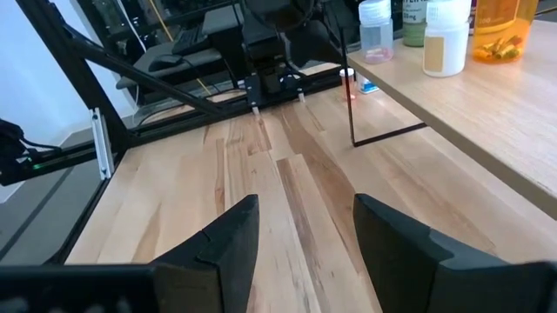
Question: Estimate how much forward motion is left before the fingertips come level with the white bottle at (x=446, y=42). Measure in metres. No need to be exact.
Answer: 0.16 m.

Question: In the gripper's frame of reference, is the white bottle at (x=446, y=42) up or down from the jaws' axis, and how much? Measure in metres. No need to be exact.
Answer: 0.06 m up.

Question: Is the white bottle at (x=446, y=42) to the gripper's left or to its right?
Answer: Right.

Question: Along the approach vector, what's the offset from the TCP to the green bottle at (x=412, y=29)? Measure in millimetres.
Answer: 243 mm.

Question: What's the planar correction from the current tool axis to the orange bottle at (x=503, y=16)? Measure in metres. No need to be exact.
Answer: 0.17 m right, then 0.09 m up.

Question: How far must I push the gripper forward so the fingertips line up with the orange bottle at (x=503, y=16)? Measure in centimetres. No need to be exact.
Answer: 17 cm.

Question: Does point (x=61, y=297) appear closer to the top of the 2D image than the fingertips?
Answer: No.

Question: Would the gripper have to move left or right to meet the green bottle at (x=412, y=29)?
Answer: Right.

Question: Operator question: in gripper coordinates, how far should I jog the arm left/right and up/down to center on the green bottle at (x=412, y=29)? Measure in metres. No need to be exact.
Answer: 0.13 m right, then 0.08 m up.

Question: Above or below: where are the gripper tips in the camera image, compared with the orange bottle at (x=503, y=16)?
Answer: Below.

